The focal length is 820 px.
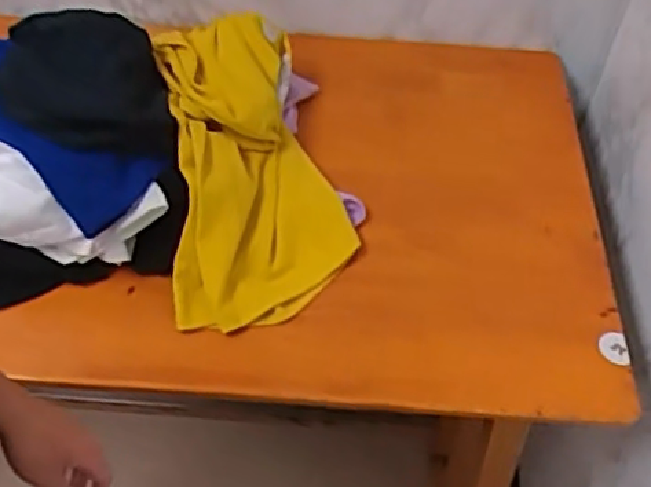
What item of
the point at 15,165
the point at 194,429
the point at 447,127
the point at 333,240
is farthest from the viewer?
the point at 194,429

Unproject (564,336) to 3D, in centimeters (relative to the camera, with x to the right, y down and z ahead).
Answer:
(24.9, 9.7, 86.9)

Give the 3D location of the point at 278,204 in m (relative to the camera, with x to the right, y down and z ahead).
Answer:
(-0.054, -0.045, 0.943)

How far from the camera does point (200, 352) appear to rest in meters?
0.84

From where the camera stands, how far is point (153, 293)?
2.916ft

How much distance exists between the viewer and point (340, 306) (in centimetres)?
88.4

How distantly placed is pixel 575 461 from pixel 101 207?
86.4 centimetres

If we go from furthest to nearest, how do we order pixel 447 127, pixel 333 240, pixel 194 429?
1. pixel 194 429
2. pixel 447 127
3. pixel 333 240

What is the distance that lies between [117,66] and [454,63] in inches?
18.74

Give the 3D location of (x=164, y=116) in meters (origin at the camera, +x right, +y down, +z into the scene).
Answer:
(-0.175, -0.138, 0.887)

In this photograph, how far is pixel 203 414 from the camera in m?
1.43

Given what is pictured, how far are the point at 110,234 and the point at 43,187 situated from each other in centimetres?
8.2

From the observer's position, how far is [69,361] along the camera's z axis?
82.9 centimetres

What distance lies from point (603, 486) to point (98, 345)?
2.159 feet

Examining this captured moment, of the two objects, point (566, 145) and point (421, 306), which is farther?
point (566, 145)

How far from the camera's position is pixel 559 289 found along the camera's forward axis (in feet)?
2.96

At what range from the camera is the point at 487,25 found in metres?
1.17

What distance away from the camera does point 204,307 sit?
86.3cm

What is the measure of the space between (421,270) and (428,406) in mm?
162

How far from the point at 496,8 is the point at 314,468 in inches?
32.12

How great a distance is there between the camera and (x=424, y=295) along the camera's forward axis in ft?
2.94

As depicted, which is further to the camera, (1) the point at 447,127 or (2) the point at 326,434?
(2) the point at 326,434

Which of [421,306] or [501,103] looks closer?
[421,306]
